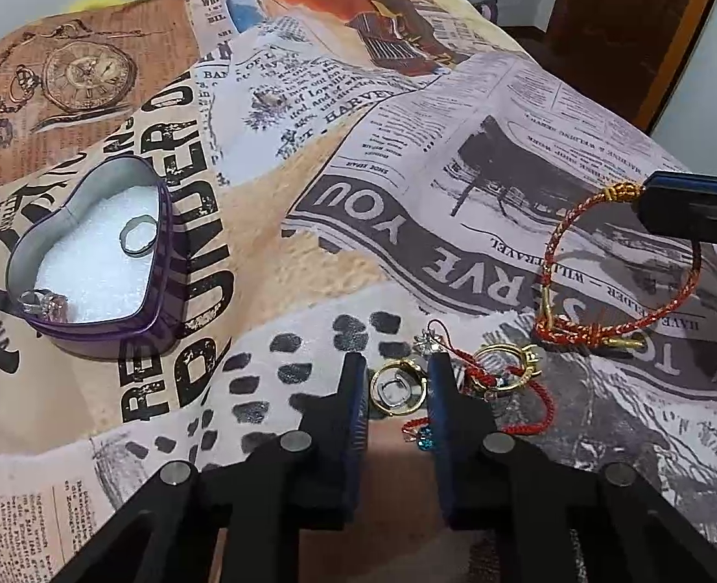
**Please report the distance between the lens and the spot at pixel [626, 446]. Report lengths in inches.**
Approximately 3.8 inches.

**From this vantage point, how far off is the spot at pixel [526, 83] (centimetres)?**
28.0 centimetres.

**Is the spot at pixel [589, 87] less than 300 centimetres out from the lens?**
Yes

